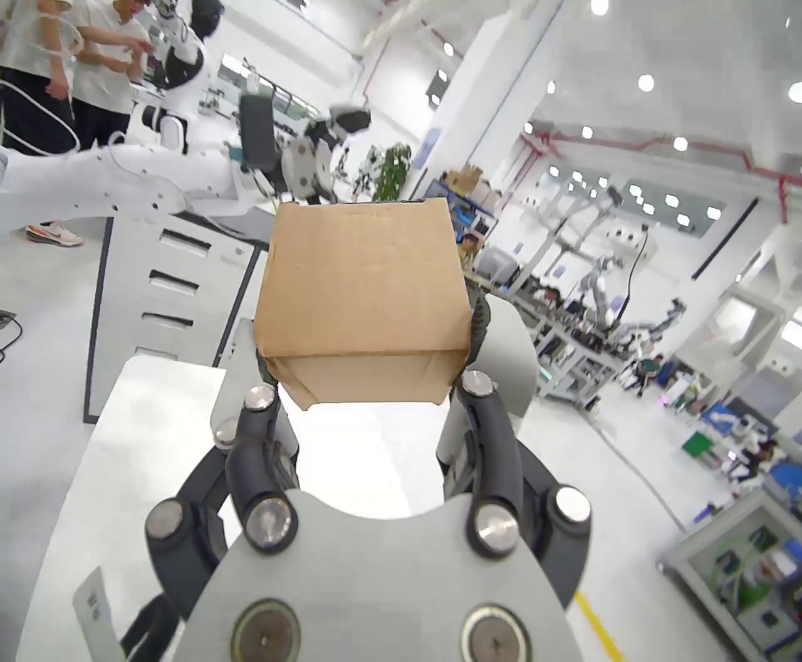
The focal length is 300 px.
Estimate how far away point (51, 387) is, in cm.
115.8
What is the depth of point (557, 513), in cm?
6.7
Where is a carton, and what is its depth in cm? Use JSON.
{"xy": [359, 283], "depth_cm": 10.8}
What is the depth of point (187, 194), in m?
0.411
